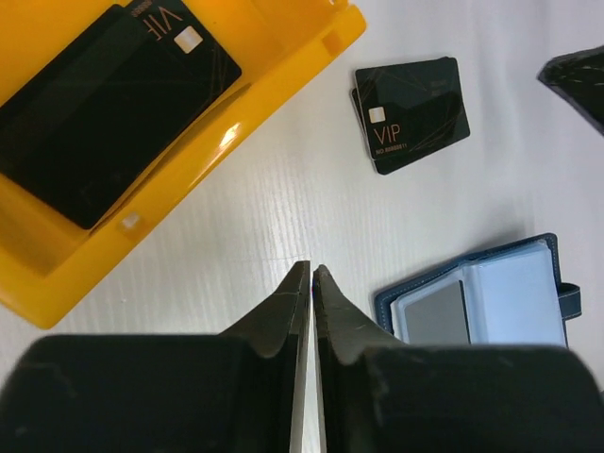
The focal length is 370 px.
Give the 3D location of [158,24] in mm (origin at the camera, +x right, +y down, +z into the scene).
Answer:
(-68, -93, 167)

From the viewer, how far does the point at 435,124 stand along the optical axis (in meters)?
0.247

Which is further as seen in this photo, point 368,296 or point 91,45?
point 368,296

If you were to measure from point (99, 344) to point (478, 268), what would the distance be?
26.8 centimetres

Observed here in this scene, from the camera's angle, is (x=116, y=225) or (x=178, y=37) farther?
(x=178, y=37)

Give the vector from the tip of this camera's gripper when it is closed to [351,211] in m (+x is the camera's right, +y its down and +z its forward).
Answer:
(0.026, -0.028, 0.076)

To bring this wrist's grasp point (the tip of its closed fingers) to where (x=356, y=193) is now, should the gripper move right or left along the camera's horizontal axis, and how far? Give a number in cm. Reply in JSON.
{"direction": "right", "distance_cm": 2.9}

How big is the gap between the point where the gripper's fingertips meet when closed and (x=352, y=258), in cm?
8.3

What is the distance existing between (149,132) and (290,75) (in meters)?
0.083

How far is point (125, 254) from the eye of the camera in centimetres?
10.2

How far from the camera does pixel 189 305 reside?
186mm

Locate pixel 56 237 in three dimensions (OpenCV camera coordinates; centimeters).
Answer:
(-10.5, 0.4, 15.3)

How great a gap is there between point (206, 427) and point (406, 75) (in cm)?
24.3

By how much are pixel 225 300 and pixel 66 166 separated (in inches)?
3.77

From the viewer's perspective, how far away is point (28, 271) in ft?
0.303

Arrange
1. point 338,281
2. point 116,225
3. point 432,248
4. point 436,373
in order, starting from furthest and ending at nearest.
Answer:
1. point 432,248
2. point 338,281
3. point 116,225
4. point 436,373

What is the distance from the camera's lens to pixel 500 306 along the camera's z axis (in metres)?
0.269

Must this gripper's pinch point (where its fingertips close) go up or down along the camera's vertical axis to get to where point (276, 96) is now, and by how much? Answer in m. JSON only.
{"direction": "up", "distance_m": 0.061}

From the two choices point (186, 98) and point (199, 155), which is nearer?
point (199, 155)

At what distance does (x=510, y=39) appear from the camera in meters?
0.276

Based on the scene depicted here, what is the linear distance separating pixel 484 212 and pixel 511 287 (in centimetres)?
5.7

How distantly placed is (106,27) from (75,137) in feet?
0.162

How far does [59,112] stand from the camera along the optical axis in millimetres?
152

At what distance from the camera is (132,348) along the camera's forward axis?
3.4 cm

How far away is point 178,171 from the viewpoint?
0.107 m

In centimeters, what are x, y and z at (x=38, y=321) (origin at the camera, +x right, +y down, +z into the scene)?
(-6.9, 2.4, 9.4)

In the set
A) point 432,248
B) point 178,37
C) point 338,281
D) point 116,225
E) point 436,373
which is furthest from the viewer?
point 432,248
